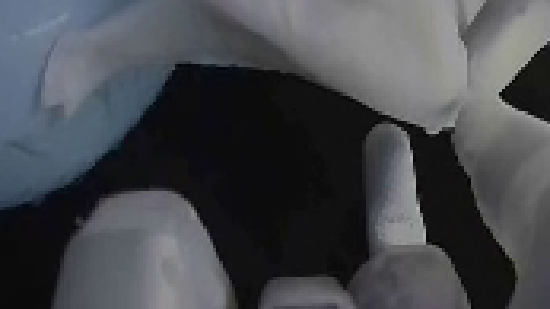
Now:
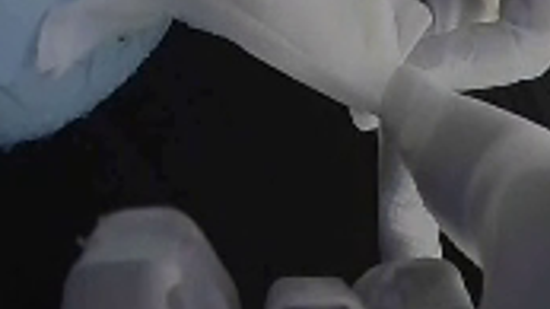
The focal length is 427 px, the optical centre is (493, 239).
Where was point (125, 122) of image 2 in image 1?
[169, 142]
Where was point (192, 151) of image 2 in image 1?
[240, 155]
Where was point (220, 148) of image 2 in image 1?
[268, 146]
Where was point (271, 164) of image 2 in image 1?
[321, 151]
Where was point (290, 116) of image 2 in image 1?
[334, 100]
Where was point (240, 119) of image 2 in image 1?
[284, 113]
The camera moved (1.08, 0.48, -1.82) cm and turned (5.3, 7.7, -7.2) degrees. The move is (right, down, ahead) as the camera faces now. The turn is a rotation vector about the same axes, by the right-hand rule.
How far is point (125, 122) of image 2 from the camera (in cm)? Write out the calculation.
Match in image 1: (169, 142)
Lens distortion: too large to triangulate
Depth ≈ 50.8 cm
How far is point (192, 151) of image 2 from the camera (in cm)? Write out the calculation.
Match in image 1: (240, 155)
Lens distortion: too large to triangulate
Depth ≈ 59.7 cm
